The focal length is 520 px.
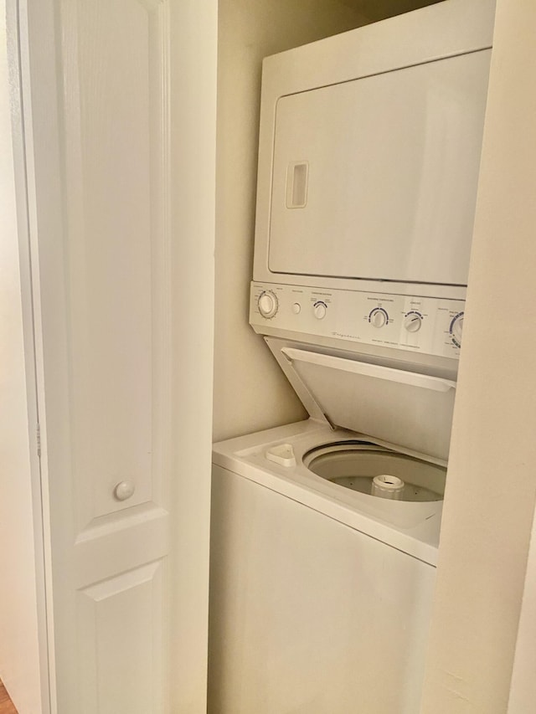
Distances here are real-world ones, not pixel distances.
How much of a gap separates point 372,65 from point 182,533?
1.28m

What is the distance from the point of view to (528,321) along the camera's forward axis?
707mm

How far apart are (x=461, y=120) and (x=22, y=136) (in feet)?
3.00

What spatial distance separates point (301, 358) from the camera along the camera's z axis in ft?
5.32

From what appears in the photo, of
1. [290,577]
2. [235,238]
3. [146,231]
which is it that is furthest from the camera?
[235,238]

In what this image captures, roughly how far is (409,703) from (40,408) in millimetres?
1006

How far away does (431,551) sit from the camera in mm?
1070

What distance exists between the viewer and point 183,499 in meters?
1.34

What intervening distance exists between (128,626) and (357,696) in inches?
22.4

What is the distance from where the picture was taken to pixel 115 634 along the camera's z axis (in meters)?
1.23

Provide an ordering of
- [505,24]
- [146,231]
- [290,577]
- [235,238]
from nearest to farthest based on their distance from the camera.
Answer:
[505,24] < [146,231] < [290,577] < [235,238]

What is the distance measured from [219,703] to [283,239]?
151cm

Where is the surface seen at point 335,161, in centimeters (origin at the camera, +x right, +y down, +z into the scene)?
(18, -53, 140)

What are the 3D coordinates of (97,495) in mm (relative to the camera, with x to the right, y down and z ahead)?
(-377, 306, 1149)

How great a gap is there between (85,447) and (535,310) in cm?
89

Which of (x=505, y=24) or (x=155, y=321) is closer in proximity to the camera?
(x=505, y=24)

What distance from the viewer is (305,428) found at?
1.85 m

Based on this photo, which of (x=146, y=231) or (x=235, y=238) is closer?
(x=146, y=231)

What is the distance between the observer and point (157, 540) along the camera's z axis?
1.29 metres

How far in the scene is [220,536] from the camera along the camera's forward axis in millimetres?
1597

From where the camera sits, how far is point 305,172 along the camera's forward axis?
58.9 inches

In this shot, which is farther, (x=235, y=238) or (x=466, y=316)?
(x=235, y=238)

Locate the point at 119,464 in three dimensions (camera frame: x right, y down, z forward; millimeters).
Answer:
(-336, 242, 1174)
